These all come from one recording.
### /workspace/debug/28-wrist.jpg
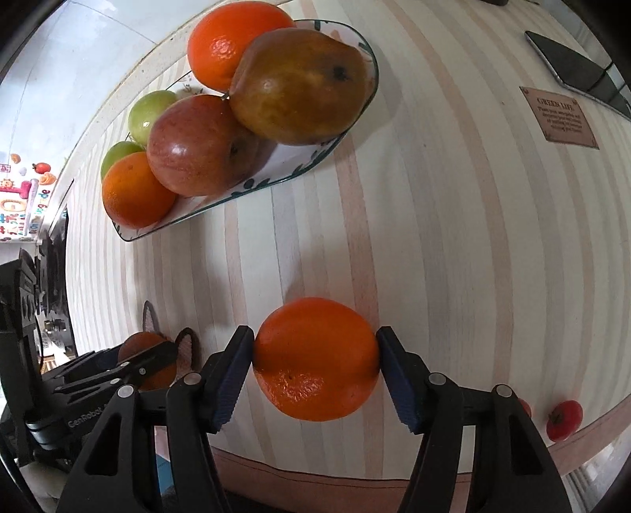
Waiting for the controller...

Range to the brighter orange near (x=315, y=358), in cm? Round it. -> 9 cm
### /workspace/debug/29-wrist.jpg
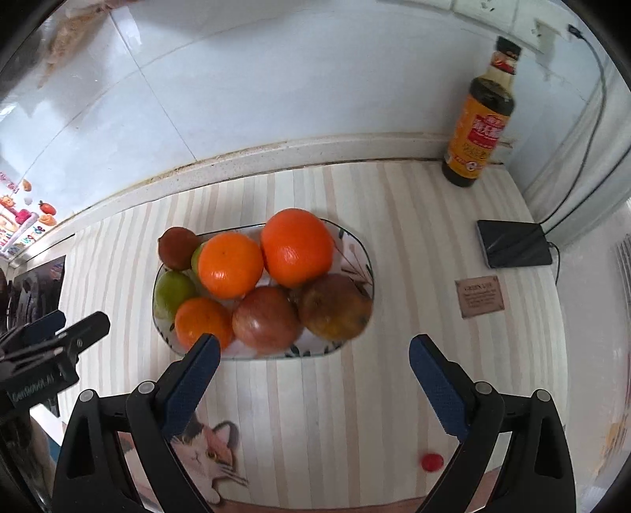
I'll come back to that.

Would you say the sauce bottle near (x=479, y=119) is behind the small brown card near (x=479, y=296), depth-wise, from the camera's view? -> no
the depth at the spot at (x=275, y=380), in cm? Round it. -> 25 cm
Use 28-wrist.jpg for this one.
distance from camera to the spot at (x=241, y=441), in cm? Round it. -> 17 cm
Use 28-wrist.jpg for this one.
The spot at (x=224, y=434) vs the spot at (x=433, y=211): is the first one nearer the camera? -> no
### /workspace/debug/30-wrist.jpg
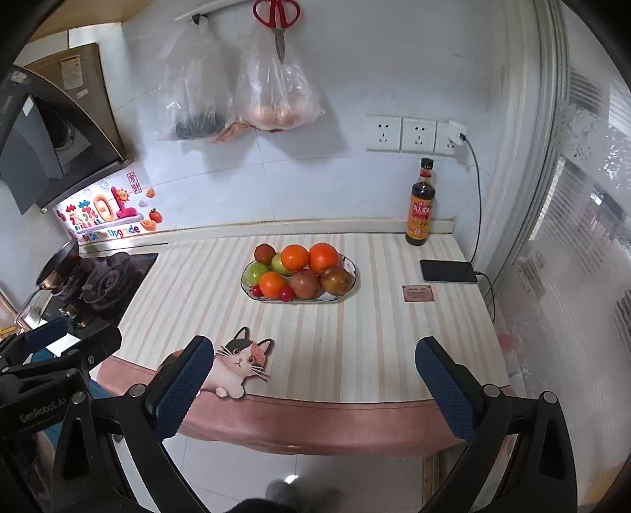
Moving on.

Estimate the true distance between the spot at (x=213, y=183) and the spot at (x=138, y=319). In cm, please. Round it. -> 45 cm
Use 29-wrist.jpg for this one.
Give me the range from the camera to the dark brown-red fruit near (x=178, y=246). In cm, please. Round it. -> 25 cm
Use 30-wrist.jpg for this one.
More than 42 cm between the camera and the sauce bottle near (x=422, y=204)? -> yes
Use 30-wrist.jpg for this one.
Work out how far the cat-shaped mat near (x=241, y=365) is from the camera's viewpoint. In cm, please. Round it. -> 45 cm
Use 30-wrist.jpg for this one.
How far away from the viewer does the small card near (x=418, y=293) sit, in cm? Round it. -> 54 cm
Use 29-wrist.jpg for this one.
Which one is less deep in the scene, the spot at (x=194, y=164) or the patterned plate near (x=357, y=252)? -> the patterned plate near (x=357, y=252)
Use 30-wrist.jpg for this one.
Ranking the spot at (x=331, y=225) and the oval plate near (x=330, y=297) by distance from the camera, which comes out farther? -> the spot at (x=331, y=225)
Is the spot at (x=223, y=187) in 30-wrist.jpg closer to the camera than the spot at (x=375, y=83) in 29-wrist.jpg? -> no
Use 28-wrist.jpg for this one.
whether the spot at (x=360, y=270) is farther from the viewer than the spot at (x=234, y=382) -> yes
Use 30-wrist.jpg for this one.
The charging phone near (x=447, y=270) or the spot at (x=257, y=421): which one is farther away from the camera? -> the charging phone near (x=447, y=270)
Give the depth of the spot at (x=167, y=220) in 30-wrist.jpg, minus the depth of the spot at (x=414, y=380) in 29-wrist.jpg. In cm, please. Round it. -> 51 cm
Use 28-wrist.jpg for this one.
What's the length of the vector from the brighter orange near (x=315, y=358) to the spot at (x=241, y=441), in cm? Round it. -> 15 cm
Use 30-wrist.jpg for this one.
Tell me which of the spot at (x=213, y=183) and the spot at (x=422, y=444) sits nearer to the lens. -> the spot at (x=422, y=444)
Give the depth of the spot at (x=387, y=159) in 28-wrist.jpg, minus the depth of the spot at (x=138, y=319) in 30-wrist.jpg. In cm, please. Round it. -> -43 cm
